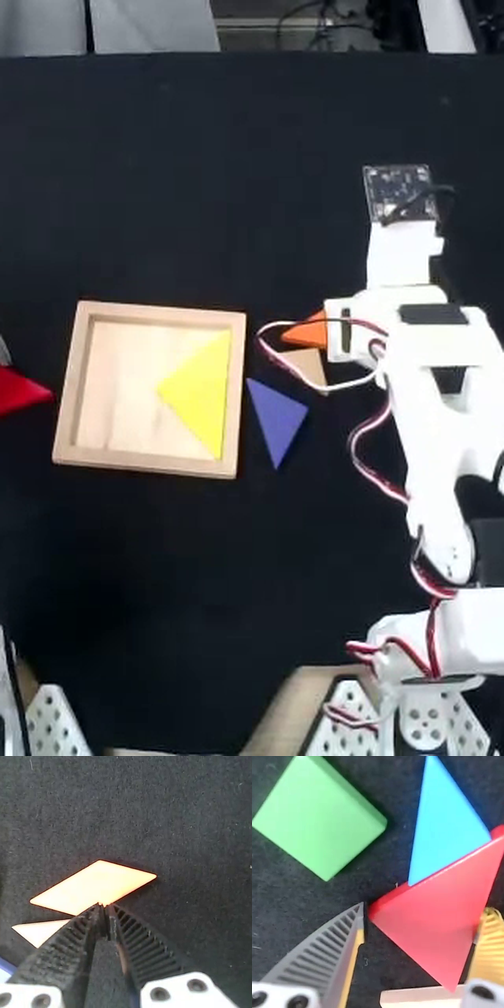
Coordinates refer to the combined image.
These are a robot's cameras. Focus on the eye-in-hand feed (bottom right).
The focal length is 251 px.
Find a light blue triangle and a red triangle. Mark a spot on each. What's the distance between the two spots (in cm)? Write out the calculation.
Light blue triangle: pixel (443, 819), depth: about 8.0 cm
Red triangle: pixel (436, 902), depth: about 10.0 cm
Offset across the image: about 2.9 cm
Depth offset = 10.0 - 8.0 = 2.0 cm
Straight-line distance = sqrt(offset across the image^2 + depth offset^2) = sqrt(2.9^2 + 2.0^2) = 3.5 cm
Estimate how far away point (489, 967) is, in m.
0.09
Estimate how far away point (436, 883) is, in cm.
9.4
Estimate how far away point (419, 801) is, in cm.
8.3
